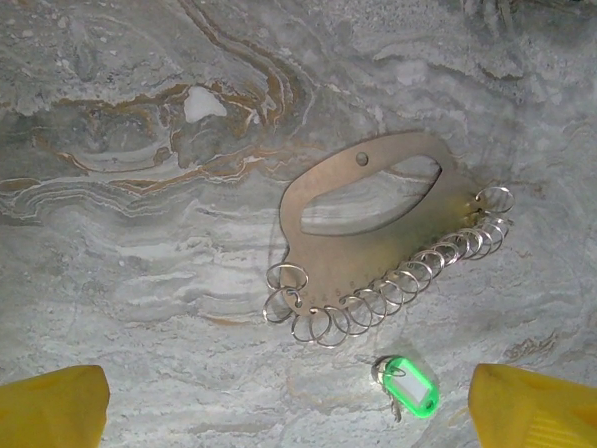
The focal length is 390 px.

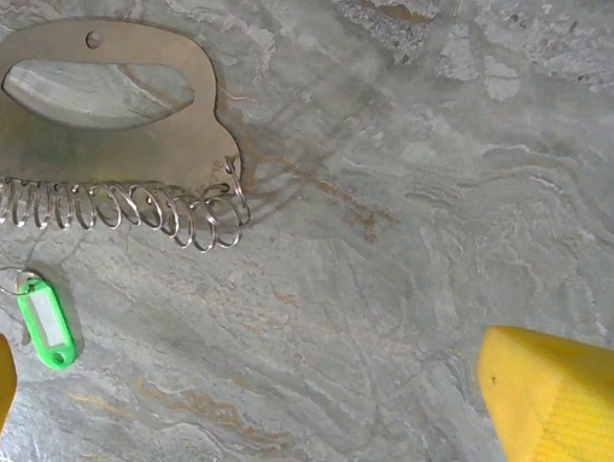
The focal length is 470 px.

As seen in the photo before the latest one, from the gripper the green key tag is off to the right.
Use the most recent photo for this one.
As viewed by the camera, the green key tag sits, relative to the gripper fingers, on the left.
